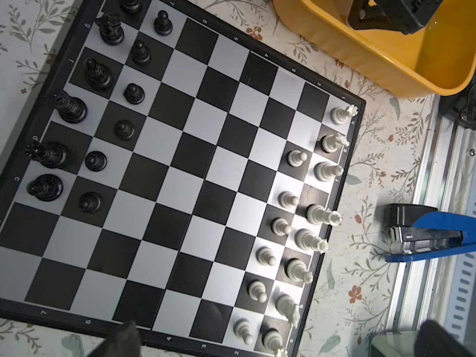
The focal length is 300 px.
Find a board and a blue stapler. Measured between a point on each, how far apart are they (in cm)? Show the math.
Board: pixel (153, 260), depth ≈ 25.9 cm
Blue stapler: pixel (426, 234), depth ≈ 35.3 cm
Difference in the image plane ≈ 28.3 cm
Depth difference = 35.3 - 25.9 = 9.4 cm
Total distance = √(difference in the image plane² + depth difference²) = √(28.3² + 9.4²) = 29.8 cm
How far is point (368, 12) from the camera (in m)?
0.326
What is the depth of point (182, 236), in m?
0.268
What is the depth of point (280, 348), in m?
0.269
